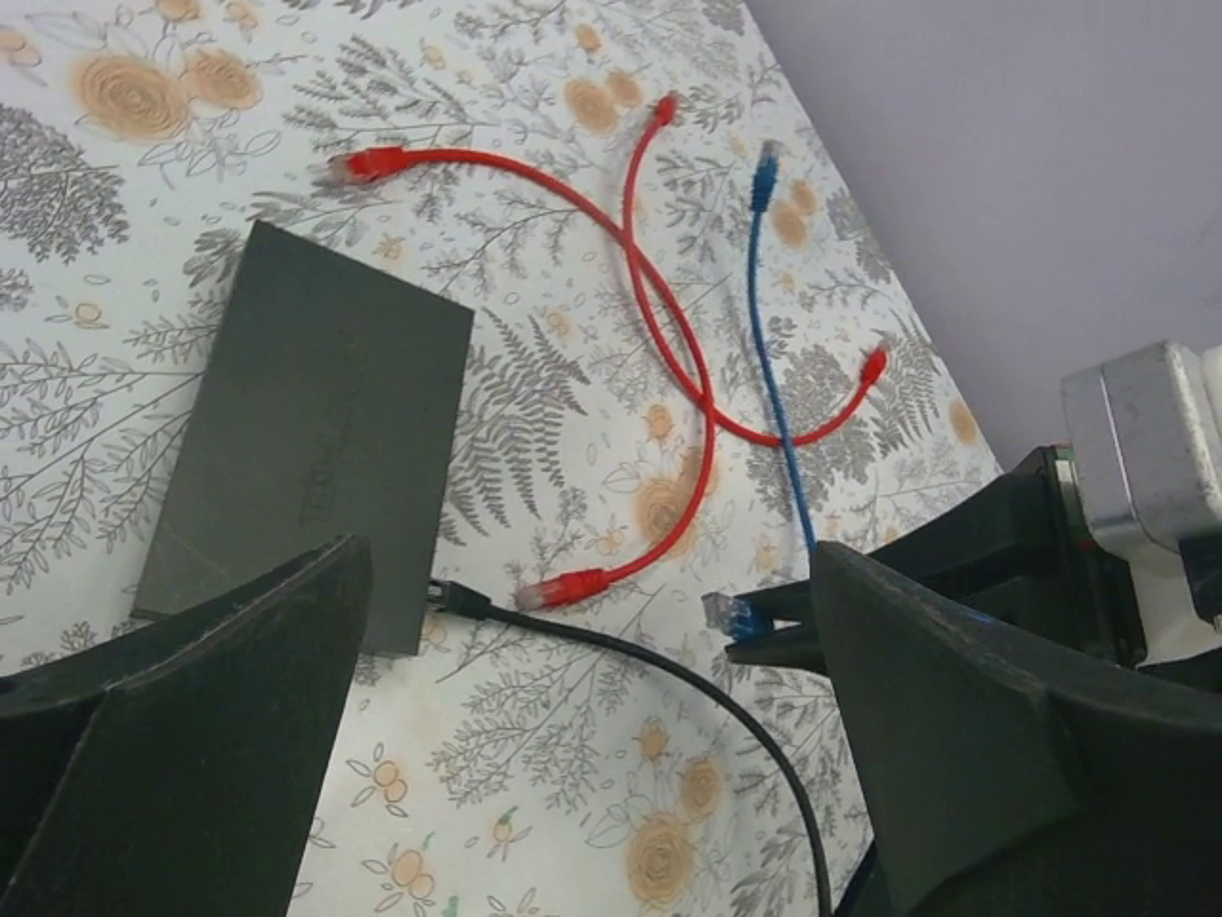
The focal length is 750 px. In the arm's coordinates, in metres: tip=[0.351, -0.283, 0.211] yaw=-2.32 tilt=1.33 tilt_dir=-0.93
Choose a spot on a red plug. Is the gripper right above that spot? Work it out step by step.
Red plug: pixel (569, 587)
Where the gripper would land: (310, 659)
Error right in the picture ~ 0.110 m
Error up in the picture ~ 0.042 m
Picture right, in the arm's axes = (cos(yaw), sin(yaw)) = (cos(-2.32), sin(-2.32)) = (-0.681, -0.732)
Picture up, in the arm's axes = (-sin(yaw), cos(yaw)) = (0.732, -0.681)
Move = error right * picture right + error up * picture up = 0.110 * (-0.681, -0.732) + 0.042 * (0.732, -0.681) = (-0.044, -0.109) m
Goal = tip + move = (0.351, -0.283) + (-0.044, -0.109) = (0.307, -0.392) m
Distance to move = sqrt((-0.044)**2 + (-0.109)**2) = 0.118 m
Lined up (within 0.02 m)? 0.118 >= 0.02, so no
